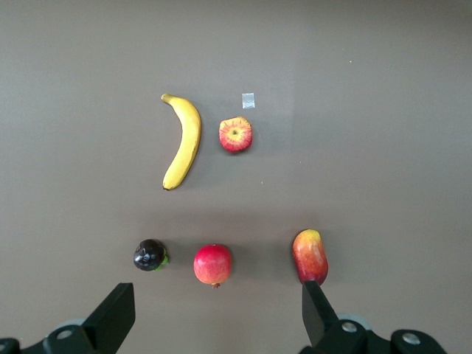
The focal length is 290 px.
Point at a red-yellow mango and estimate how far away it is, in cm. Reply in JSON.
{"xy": [310, 256], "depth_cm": 55.4}
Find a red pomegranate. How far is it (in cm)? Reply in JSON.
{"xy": [212, 264], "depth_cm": 54.4}
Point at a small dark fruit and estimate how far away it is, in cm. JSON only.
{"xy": [150, 254], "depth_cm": 54.7}
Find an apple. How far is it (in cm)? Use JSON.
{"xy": [236, 134], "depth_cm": 54.0}
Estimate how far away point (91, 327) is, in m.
0.11
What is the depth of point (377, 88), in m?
0.56
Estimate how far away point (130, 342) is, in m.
0.65
